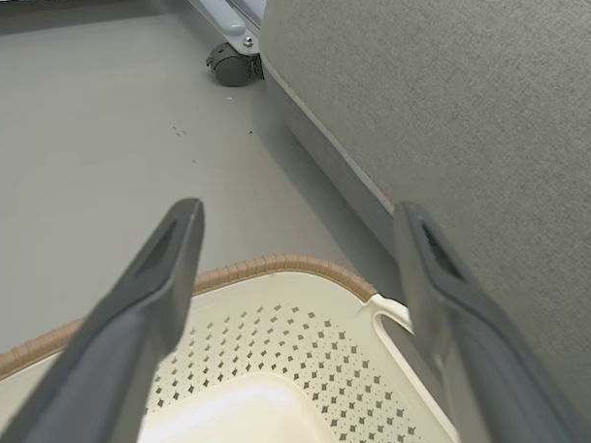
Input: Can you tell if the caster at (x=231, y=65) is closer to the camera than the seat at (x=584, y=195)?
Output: No.
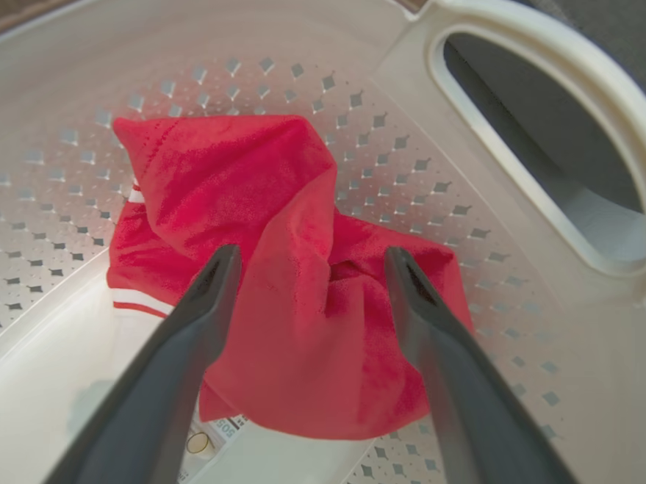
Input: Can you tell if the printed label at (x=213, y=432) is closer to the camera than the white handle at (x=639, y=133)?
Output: No.
